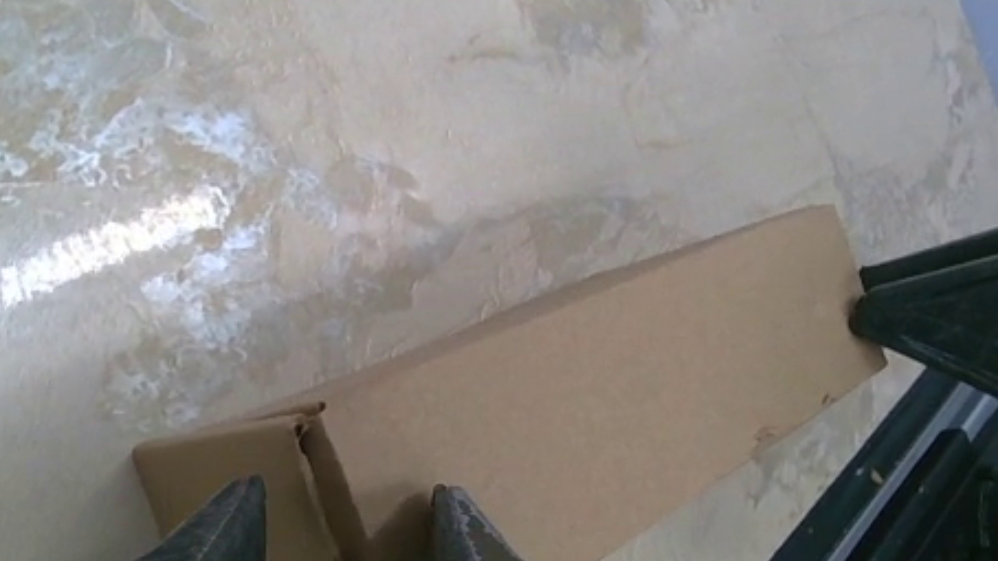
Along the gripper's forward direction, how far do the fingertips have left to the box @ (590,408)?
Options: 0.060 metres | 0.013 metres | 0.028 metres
0.028 metres
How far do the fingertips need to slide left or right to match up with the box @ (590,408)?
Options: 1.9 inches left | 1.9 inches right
1.9 inches right
